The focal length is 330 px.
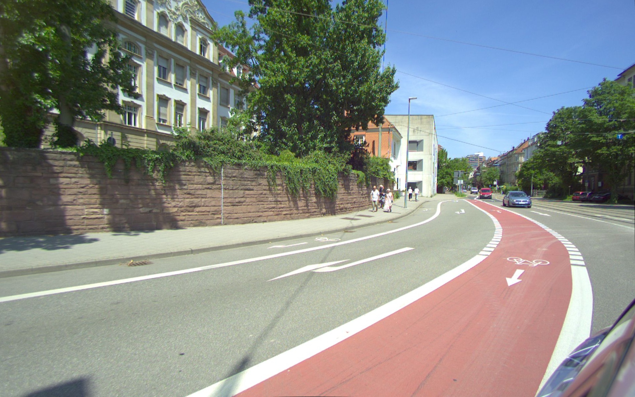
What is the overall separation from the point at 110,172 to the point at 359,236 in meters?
8.10

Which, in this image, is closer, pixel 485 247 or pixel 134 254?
pixel 134 254

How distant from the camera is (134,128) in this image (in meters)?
30.2

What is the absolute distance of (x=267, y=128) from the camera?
2781 centimetres

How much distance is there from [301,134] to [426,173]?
38.8 metres

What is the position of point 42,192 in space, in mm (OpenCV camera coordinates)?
(-7618, -75, 9221)

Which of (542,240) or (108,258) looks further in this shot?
(542,240)

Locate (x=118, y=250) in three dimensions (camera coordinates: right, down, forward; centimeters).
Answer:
(-458, 126, 771)

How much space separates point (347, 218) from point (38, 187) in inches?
459

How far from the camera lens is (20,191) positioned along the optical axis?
29.5ft

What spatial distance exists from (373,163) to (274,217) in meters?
14.6

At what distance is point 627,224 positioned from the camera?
48.9 ft

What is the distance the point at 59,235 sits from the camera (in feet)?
30.2

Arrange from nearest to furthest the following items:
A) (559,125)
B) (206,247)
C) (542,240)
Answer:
(206,247)
(542,240)
(559,125)

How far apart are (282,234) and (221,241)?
7.38ft

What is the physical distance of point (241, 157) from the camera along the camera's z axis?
13.3m

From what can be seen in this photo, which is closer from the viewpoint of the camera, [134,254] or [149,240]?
[134,254]

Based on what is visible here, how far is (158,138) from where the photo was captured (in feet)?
108

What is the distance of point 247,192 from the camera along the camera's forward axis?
13183 millimetres

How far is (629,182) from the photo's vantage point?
4984 cm

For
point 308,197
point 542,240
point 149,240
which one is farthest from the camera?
point 308,197

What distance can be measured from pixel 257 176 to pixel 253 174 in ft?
0.66

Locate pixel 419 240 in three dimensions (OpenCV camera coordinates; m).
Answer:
(3.28, 1.36, 10.15)
